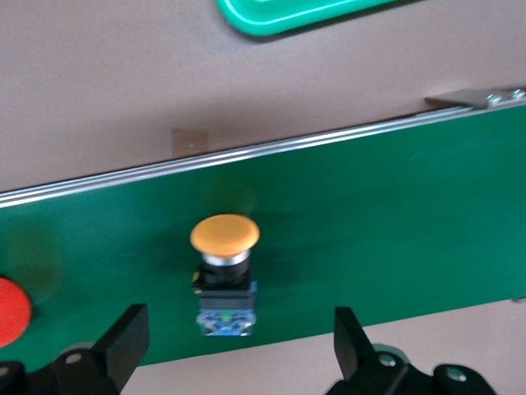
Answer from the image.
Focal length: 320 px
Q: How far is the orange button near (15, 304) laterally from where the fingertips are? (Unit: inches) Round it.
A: 6 inches left
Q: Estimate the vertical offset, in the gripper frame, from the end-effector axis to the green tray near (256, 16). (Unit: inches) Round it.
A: 7 inches up
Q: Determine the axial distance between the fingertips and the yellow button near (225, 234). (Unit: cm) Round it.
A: roughly 3 centimetres
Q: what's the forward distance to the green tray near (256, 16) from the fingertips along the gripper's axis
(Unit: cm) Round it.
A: roughly 6 centimetres
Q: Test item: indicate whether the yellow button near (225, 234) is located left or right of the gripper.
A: left
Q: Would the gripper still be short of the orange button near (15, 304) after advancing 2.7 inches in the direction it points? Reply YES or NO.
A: NO
